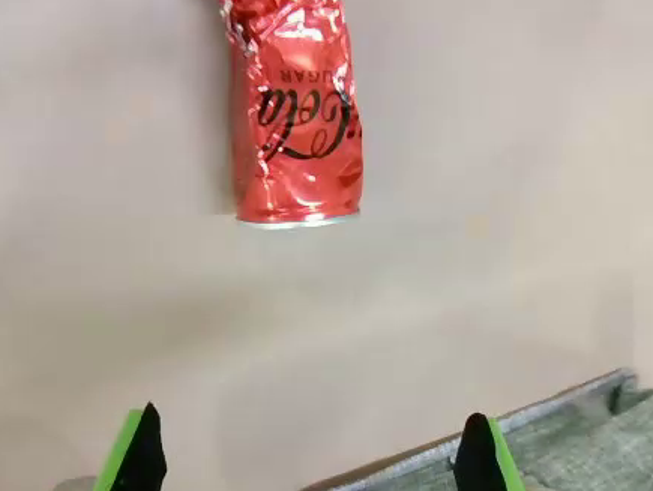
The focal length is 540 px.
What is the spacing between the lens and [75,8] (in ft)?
0.59

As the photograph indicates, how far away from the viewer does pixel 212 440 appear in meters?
0.23

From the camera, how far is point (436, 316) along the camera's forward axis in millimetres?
285

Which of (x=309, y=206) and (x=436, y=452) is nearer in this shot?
(x=309, y=206)

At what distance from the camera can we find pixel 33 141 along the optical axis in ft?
0.59

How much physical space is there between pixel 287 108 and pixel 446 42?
0.11 metres

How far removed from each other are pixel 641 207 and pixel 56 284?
0.35 metres

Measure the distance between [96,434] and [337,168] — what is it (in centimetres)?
14.7

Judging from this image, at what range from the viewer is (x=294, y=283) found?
24.3 cm

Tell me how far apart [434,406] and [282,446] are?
0.305ft

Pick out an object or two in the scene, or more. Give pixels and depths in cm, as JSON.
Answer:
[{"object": "table", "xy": [18, 227], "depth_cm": 18.1}]

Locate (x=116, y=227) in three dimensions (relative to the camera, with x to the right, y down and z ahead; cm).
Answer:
(-8.1, -0.8, 20.0)

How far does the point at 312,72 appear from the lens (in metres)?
0.20

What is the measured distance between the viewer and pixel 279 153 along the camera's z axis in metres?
0.20

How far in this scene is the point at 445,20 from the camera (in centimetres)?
25.1

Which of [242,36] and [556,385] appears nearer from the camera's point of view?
[242,36]

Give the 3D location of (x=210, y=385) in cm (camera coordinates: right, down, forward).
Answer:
(-5.0, 6.1, 22.8)
